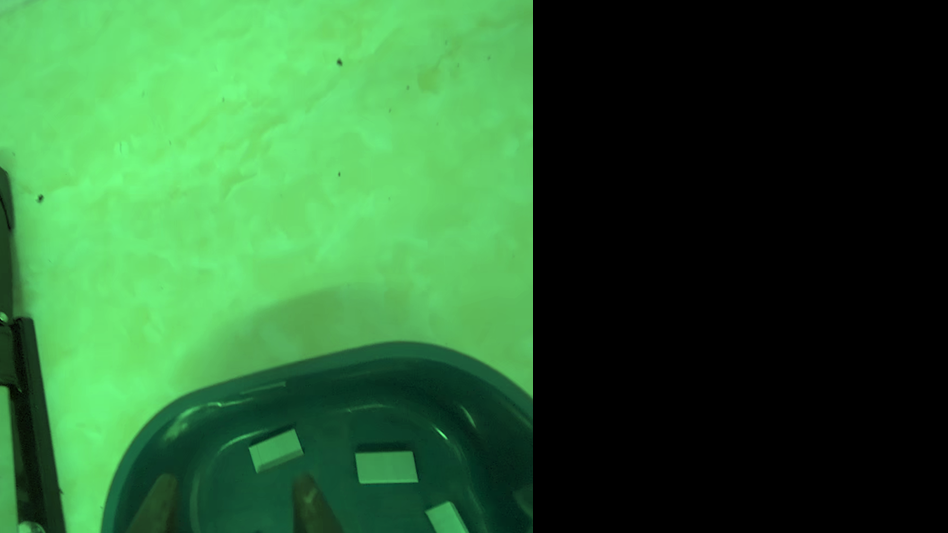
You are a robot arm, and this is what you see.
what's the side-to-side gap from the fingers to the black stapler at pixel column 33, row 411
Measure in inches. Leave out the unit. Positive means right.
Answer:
-4.7
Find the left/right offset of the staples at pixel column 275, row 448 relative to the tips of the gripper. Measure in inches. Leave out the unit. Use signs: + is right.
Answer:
+1.0
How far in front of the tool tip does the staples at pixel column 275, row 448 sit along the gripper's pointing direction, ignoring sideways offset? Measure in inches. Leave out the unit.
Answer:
2.9
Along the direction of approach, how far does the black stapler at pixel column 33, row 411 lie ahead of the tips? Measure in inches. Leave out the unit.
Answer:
4.3
